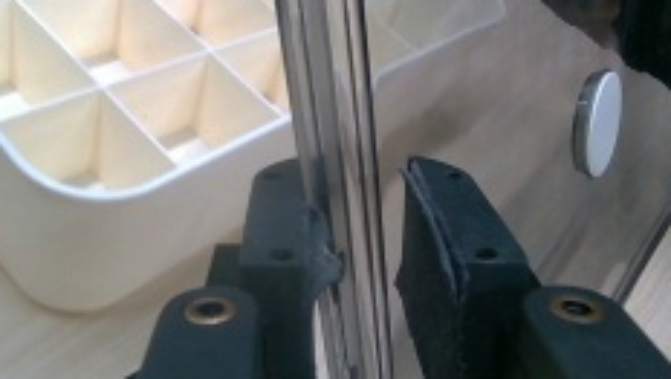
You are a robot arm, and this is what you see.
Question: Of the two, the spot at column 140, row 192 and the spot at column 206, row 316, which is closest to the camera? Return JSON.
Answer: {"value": "spot at column 206, row 316"}

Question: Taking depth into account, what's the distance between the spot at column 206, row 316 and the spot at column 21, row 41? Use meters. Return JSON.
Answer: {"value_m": 0.237}

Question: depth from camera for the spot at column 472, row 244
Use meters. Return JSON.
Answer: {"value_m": 0.081}

